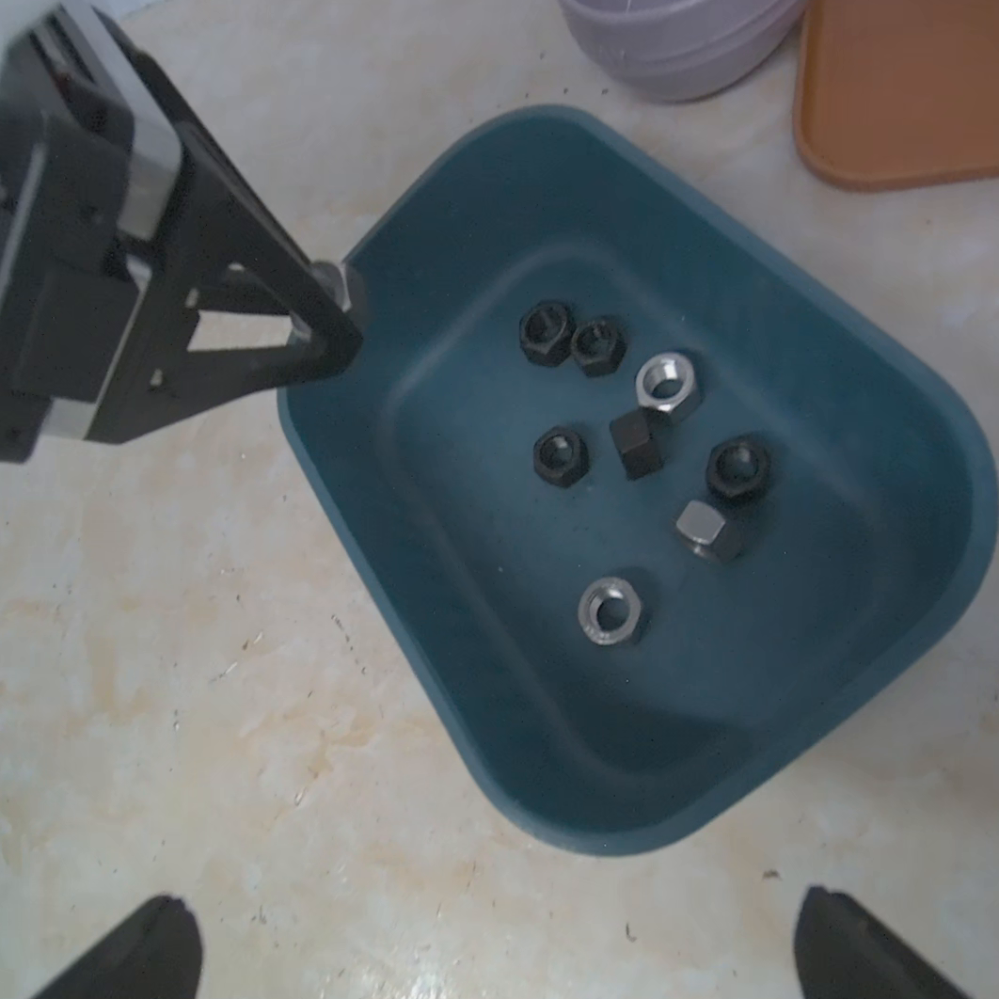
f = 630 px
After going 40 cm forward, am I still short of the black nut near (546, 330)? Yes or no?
no
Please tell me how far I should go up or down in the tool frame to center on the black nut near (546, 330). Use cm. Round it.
The gripper's vertical error to the black nut near (546, 330), expressed in its own frame, is 4 cm up.
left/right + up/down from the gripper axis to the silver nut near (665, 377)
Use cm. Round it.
The gripper should go 7 cm right and 3 cm up.
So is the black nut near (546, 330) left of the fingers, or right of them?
I'd say right.
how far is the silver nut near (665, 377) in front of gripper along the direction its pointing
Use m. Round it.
0.20 m ahead.
